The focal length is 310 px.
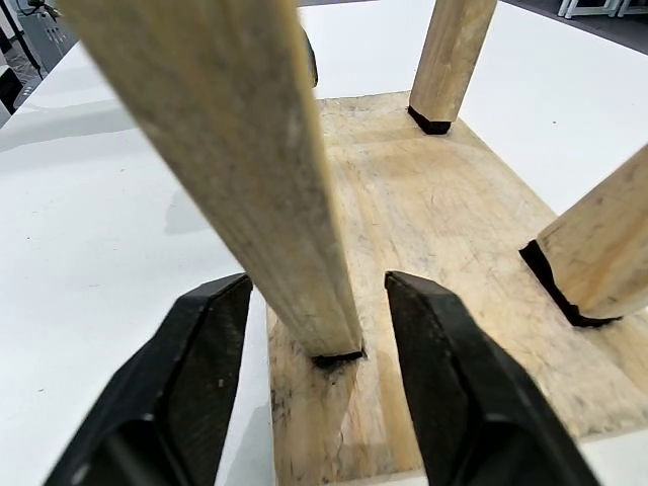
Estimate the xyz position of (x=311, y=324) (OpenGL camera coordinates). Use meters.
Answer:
(-0.003, -0.018, -0.090)

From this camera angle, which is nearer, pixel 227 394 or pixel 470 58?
pixel 227 394

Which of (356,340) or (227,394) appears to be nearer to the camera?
(227,394)

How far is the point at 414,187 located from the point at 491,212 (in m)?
0.045

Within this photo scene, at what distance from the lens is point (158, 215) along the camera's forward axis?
19.8 cm

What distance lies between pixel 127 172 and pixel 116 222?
0.197 ft

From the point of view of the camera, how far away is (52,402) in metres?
0.122

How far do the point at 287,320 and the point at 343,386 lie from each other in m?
0.038

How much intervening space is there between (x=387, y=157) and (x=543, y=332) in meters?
0.145

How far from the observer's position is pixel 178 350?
6.0 centimetres

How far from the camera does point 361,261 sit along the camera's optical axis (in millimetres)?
152

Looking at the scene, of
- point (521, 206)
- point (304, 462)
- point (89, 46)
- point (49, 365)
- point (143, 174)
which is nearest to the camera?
point (89, 46)

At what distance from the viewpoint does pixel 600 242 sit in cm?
11.2

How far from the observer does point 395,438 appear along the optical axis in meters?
0.097

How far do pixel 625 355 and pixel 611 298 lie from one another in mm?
25

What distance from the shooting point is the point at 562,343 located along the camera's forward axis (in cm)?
11.8

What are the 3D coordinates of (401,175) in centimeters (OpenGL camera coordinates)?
(5.3, 5.7, -20.1)

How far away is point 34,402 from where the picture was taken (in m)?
0.122

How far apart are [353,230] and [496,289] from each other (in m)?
0.074

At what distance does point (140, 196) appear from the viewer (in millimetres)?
212

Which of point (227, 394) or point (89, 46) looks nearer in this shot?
point (89, 46)

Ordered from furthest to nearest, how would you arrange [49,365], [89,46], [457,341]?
[49,365], [457,341], [89,46]

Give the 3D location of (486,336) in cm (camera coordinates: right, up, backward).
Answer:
(3.3, -1.5, -6.2)
